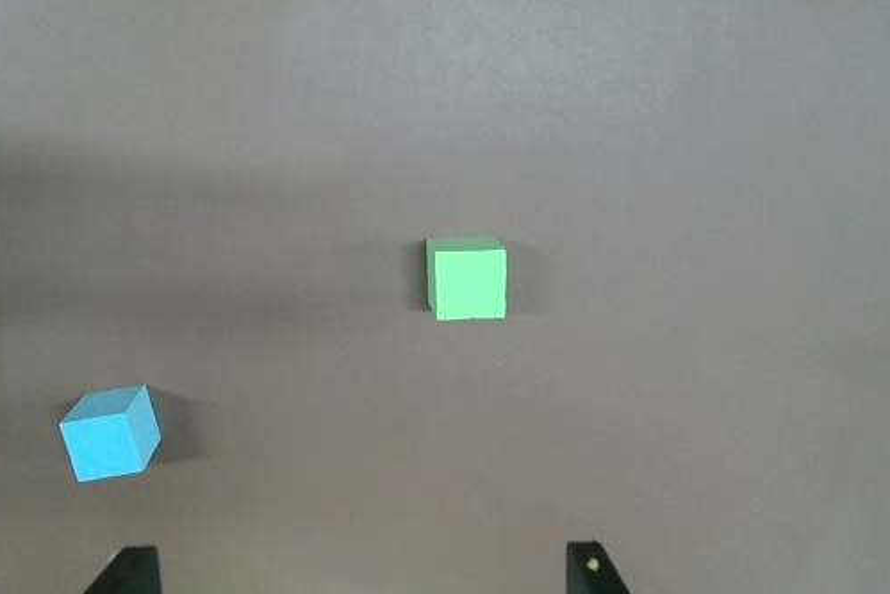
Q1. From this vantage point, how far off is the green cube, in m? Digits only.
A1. 0.568

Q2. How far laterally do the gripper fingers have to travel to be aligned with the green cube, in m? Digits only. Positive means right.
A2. 0.059

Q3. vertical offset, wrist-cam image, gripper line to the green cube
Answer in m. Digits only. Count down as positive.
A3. -0.040

